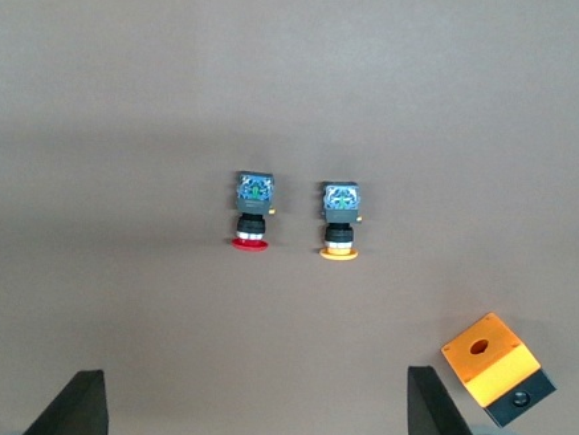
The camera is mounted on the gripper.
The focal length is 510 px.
the red button near (x=251, y=218) to the yellow-orange-capped button near (x=339, y=226) dist (millimetres) = 91
the red button near (x=251, y=218) camera range (millimetres) = 517
estimated 3D distance, the orange block near (x=497, y=365) to the spot at (x=40, y=104) (millimetres) = 518
lens-to-yellow-orange-capped button near (x=339, y=226) distance (millimetres) = 525
